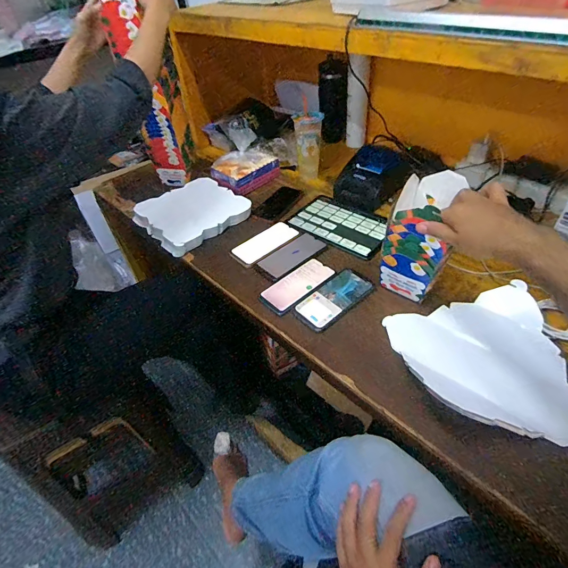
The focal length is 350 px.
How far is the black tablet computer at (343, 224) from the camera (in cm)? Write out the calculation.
Endpoints: (297, 211), (382, 242)
Actual span ≈ 23.0 cm
Span in pixels = √((382 − 297)² + (242 − 211)²) = 90 px
Distance = focal length × actual span ÷ span in pixels = 350 × 23.0 ÷ 90 = 89.4 cm
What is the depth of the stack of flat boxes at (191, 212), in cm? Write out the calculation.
Endpoints: (162, 247), (247, 198)
Actual span ≈ 26.6 cm
Span in pixels = √((247 − 162)² + (247 − 198)²) = 98 px
Distance = focal length × actual span ÷ span in pixels = 350 × 26.6 ÷ 98 = 95.0 cm
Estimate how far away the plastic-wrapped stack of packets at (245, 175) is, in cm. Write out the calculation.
Endpoints: (210, 171), (280, 171)
Actual span ≈ 21.0 cm
Span in pixels = 280 − 210 = 70 px
Distance = focal length × actual span ÷ span in pixels = 350 × 21.0 ÷ 70 = 105.0 cm
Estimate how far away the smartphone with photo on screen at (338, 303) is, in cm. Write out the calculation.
Endpoints: (304, 322), (362, 277)
Actual span ≈ 14.6 cm
Span in pixels = √((362 − 304)² + (322 − 277)²) = 73 px
Distance = focal length × actual span ÷ span in pixels = 350 × 14.6 ÷ 73 = 70.0 cm
